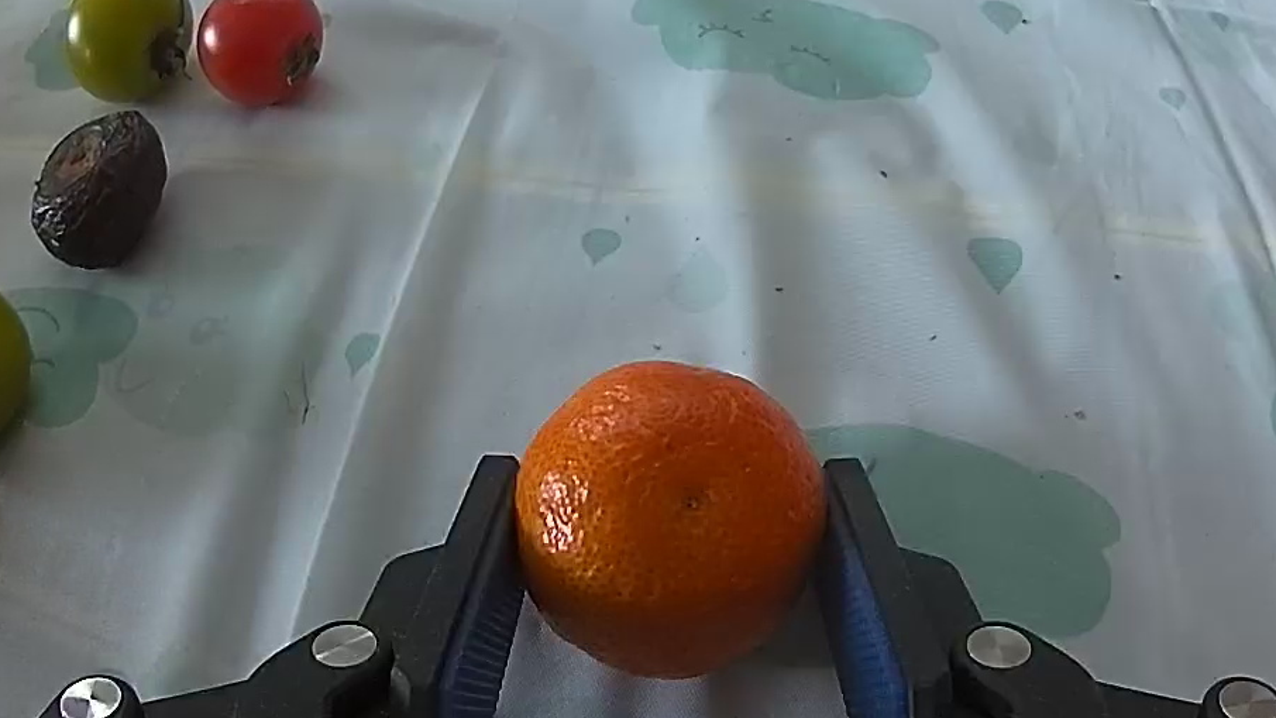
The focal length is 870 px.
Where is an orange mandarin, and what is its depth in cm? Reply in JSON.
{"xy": [669, 516], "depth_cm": 9.5}
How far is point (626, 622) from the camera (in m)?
0.09
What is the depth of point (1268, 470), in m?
0.13
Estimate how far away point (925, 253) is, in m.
0.16
